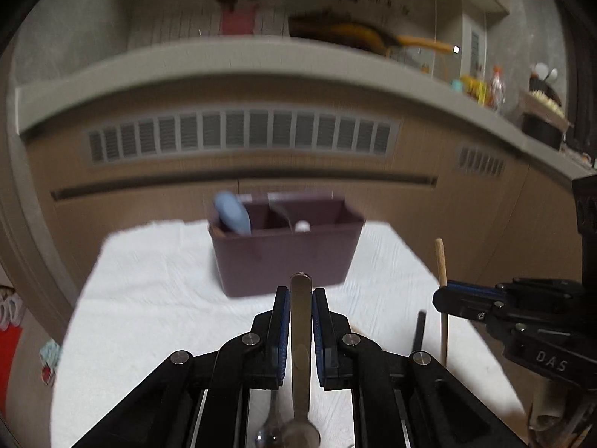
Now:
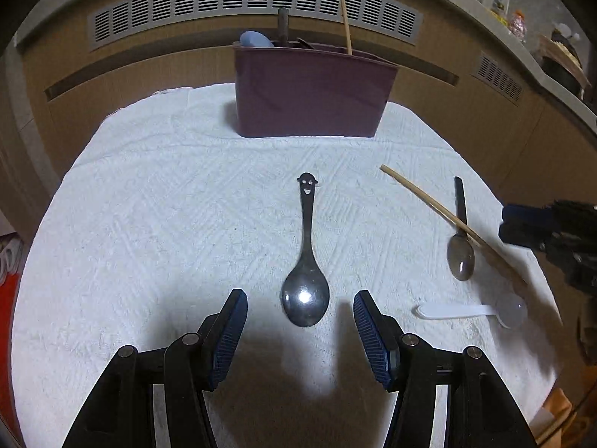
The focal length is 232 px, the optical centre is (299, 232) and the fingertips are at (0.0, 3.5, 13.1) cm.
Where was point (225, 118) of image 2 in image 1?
[213, 270]
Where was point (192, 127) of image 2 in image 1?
[185, 278]
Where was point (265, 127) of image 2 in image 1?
[245, 285]
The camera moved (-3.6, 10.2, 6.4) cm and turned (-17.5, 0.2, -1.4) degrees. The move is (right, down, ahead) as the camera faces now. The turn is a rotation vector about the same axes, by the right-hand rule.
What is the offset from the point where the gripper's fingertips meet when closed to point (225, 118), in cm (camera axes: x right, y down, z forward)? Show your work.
In image 1: (213, 270)
Lens distortion: too large to triangulate
Estimated depth ≈ 26.8 cm
Right of the camera ≈ -9.7 cm
Down from the camera ≈ -14.9 cm
From the fingertips = (right, down, depth) − fingertips = (-9.7, -14.9, 26.8) − (0.0, 3.5, 13.1) = (-9.7, -18.4, 13.7) cm
Between the fingers? no
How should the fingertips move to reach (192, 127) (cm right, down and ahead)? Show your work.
In image 1: (185, 278)
Lens distortion: too large to triangulate
Estimated depth ≈ 25.0 cm
Right of the camera ≈ -13.5 cm
Down from the camera ≈ -13.3 cm
From the fingertips = (right, down, depth) − fingertips = (-13.5, -13.3, 25.0) − (0.0, 3.5, 13.1) = (-13.5, -16.8, 11.9) cm
Between the fingers? no
